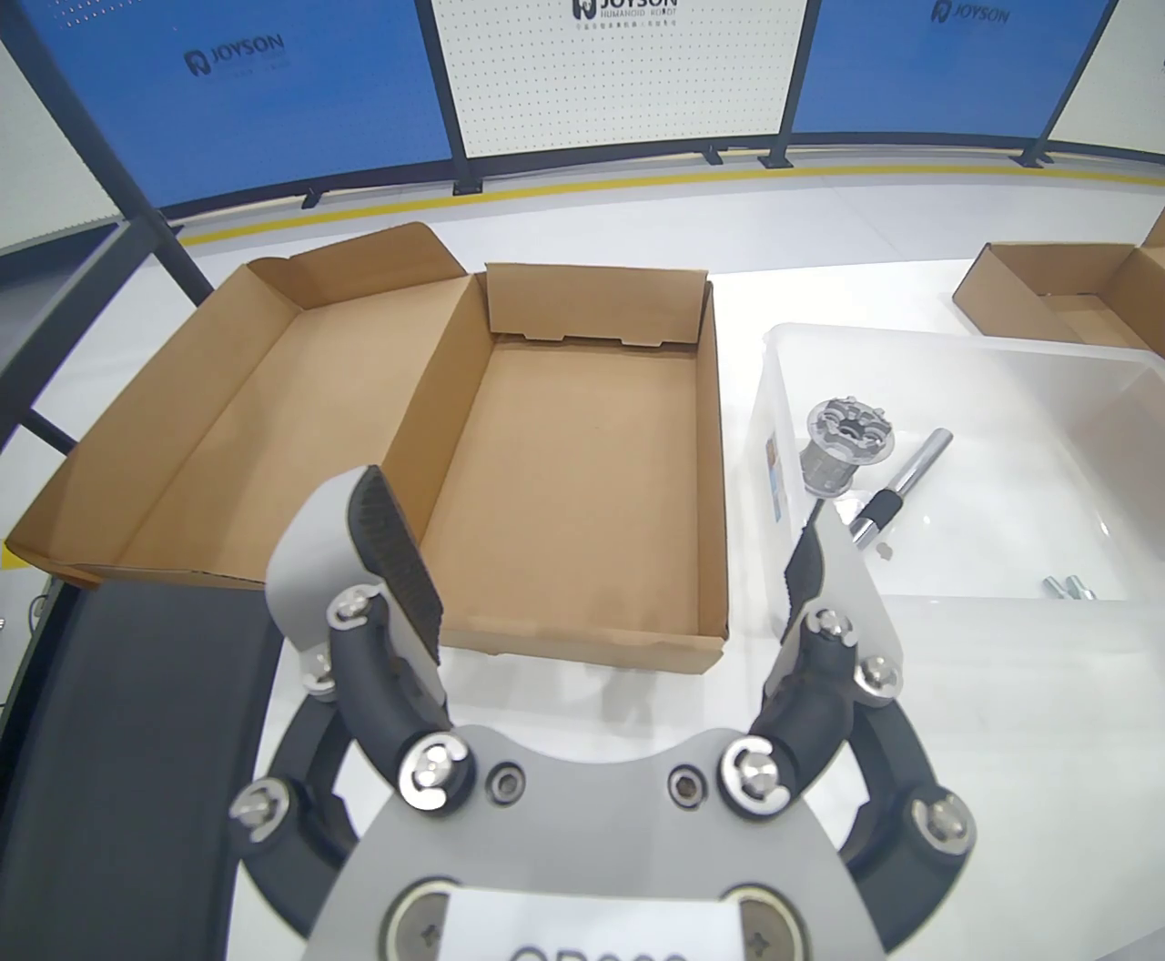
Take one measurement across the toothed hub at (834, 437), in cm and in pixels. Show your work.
Physical span ≈ 5.0 cm
Edges: (812, 410), (859, 467)
Span in pixels = √((859 − 812)² + (467 − 410)²) = 74 px
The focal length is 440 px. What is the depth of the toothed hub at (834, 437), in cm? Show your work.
Distance = focal length × physical span / span in pixels = 440 × 5.0 / 74 = 29.7 cm
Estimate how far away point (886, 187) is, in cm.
160.6
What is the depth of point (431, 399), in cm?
34.0
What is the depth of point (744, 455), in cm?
35.7
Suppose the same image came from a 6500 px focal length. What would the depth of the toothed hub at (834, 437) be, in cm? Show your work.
Distance = focal length × physical span / span in pixels = 6500 × 5.0 / 74 = 439.2 cm
